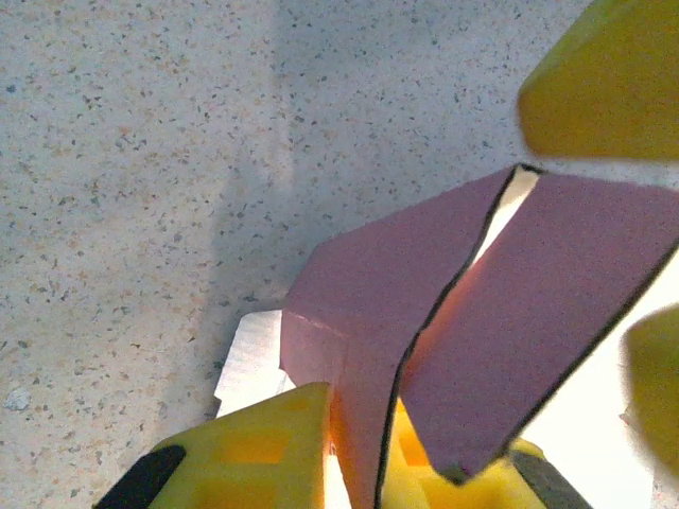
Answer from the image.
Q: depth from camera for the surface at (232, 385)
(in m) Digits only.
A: 0.170
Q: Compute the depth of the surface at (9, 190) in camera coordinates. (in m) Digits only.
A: 0.163
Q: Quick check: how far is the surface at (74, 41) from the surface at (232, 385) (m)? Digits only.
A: 0.165
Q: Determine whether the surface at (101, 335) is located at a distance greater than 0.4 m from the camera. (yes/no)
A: No.
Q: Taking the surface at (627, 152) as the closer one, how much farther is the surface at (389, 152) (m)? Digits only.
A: 0.141
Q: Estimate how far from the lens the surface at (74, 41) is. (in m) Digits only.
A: 0.180
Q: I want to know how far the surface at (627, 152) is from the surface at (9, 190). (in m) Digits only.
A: 0.206
